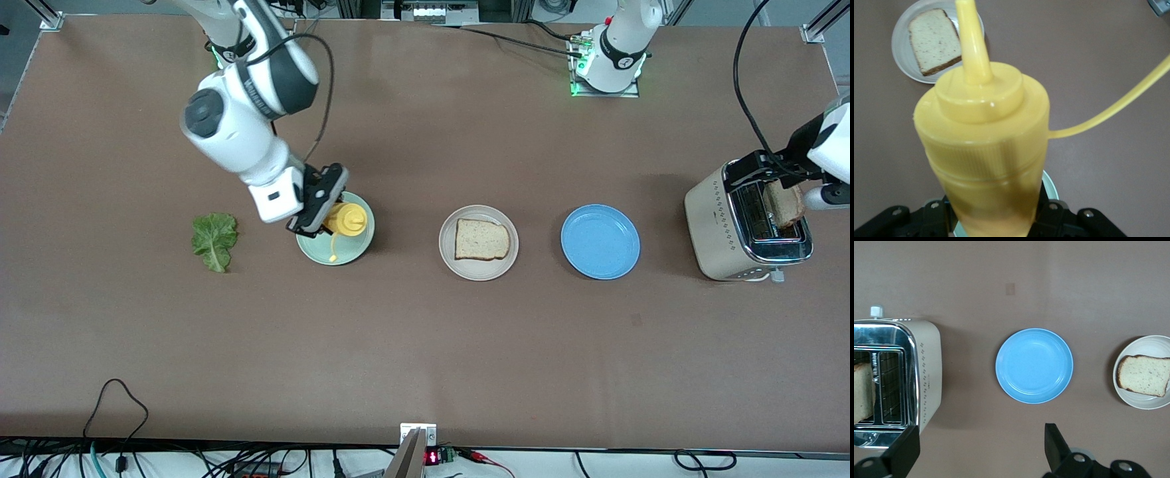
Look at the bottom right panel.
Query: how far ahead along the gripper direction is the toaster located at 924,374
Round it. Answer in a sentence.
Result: Counting only the direction the gripper points, the toaster located at 924,374 is ahead of the jaw tips by 0.25 m.
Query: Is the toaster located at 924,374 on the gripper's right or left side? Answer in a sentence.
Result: To grasp the toaster located at 924,374, the jaws have to slide left.
